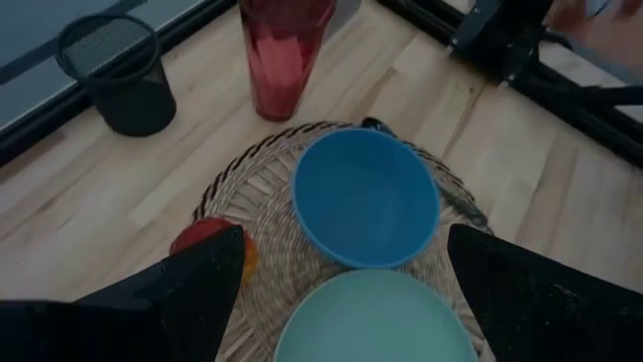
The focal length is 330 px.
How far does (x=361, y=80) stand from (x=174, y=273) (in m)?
0.46

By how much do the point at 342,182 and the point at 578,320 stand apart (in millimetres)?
316

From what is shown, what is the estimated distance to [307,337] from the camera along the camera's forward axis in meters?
0.31

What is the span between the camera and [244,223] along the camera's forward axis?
1.190ft

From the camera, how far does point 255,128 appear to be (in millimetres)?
418

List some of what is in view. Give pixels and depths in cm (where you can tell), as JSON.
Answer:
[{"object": "blue bowl", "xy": [367, 196], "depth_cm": 37.7}, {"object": "translucent red cup", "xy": [286, 50], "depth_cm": 31.8}, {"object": "red apple", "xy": [206, 233]}]

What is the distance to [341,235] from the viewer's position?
356 millimetres

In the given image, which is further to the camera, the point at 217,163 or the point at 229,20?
the point at 229,20

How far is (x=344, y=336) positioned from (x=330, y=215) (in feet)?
0.41

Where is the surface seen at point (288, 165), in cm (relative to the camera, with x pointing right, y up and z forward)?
(-4.3, 2.3, 40.2)

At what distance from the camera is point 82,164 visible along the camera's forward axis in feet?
1.17

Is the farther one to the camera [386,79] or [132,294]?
[386,79]

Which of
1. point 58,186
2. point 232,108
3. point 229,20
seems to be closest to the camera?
point 58,186

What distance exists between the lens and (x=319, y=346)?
314mm

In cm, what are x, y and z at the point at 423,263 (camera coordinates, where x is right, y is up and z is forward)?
(11.9, -9.5, 38.6)

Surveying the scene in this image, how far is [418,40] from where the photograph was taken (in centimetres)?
55.1

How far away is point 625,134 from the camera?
534 mm

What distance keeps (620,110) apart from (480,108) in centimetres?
26.1
